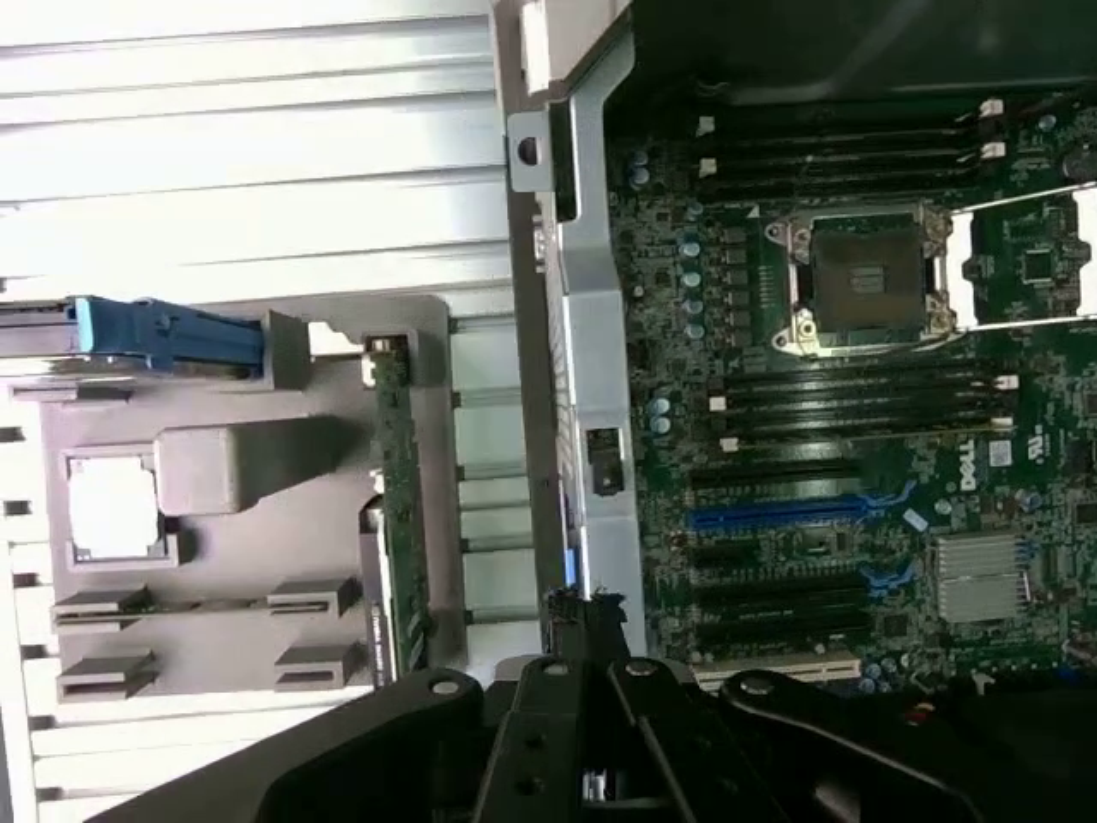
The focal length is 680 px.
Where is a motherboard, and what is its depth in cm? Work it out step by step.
Pixel: (859, 283)
Edges: (851, 102), (869, 692)
Apparent size = sqrt((869 - 851)^2 + (692 - 102)^2) = 590 px
Real size ≈ 30.4 cm
Distance from the camera = focal length * real size / apparent size = 680 * 30.4 / 590 = 35.0 cm
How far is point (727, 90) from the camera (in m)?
0.33
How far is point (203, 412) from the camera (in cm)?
35.7
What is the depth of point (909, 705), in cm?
34.4
